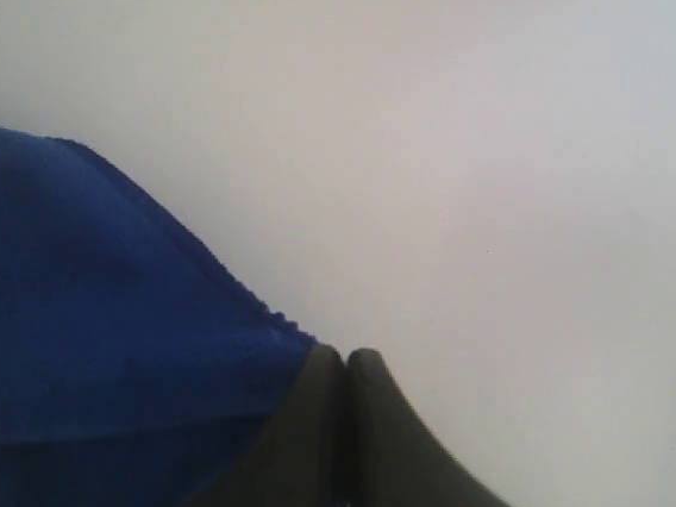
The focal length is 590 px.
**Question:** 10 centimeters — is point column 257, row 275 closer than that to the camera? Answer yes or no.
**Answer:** no

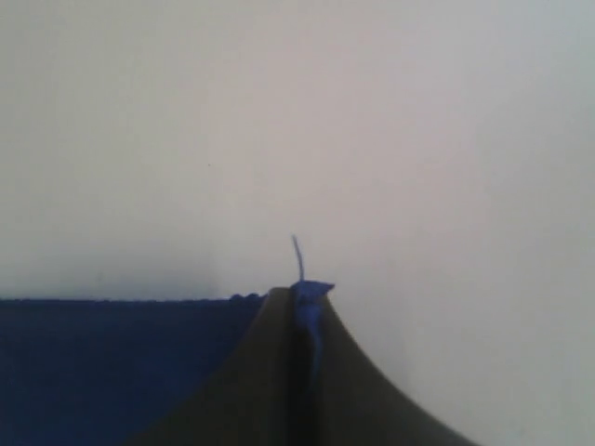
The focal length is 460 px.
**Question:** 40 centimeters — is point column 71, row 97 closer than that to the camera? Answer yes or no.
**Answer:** yes

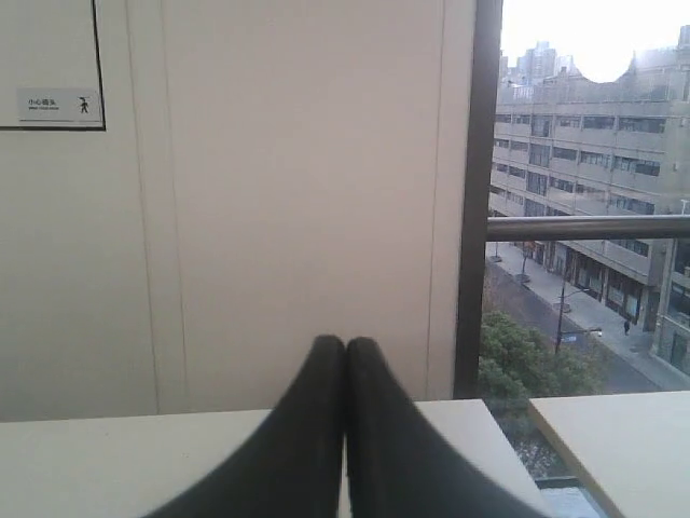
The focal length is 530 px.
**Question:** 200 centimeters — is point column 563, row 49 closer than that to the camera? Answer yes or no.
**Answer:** yes

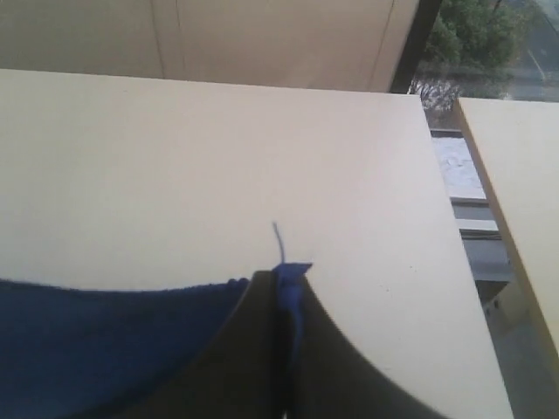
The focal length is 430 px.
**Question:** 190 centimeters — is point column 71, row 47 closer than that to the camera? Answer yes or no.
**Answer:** yes

